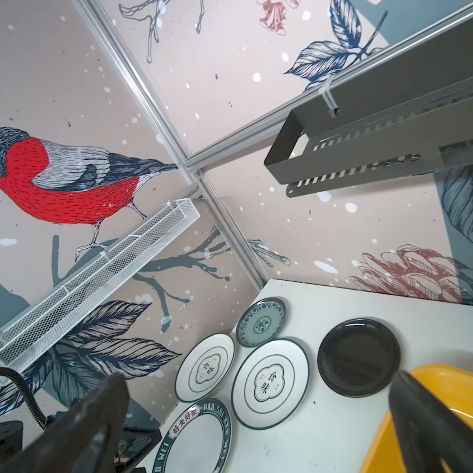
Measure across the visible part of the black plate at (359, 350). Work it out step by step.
Real span ~ 14.6 cm
Edge pixels: (336, 392), (379, 323)
Span in the image = sqrt((379 - 336)**2 + (392 - 323)**2) = 81 px
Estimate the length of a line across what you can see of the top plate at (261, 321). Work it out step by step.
Real span ~ 15.0 cm
Edge pixels: (236, 336), (285, 307)
Span in the image = sqrt((285 - 236)**2 + (336 - 307)**2) = 57 px
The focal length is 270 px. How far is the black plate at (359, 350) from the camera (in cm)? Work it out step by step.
Depth = focal length * real span / span in the image = 270 * 14.6 / 81 = 48.7 cm
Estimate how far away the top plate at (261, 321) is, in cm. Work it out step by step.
Depth = focal length * real span / span in the image = 270 * 15.0 / 57 = 71.1 cm
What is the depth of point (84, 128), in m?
0.598
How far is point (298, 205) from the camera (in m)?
0.621
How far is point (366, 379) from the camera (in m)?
0.459
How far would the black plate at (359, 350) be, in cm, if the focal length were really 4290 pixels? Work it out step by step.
Depth = focal length * real span / span in the image = 4290 * 14.6 / 81 = 773.3 cm
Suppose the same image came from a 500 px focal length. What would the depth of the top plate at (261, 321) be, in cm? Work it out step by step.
Depth = focal length * real span / span in the image = 500 * 15.0 / 57 = 131.6 cm
